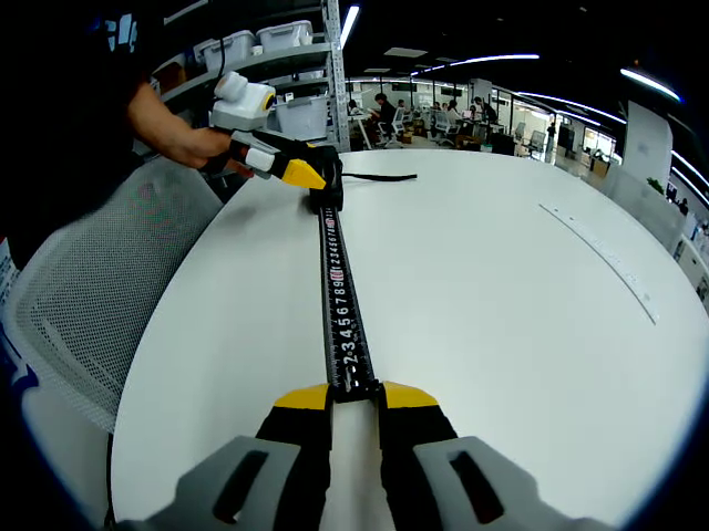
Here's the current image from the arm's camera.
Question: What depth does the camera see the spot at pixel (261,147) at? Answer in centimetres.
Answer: 22.2 cm

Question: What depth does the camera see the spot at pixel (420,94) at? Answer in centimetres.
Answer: 461.6 cm

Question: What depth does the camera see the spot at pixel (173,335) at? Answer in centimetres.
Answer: 15.7 cm

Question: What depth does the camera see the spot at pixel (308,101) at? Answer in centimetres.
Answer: 96.6 cm

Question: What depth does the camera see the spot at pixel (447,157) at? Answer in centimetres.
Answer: 55.7 cm

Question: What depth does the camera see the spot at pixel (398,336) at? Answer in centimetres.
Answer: 15.3 cm

